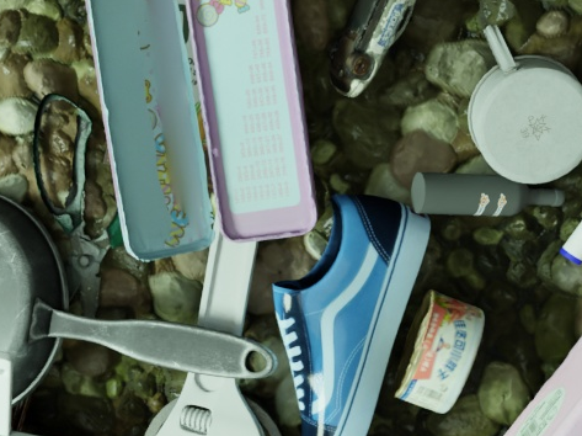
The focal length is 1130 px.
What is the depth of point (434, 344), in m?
0.829
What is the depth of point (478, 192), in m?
0.814
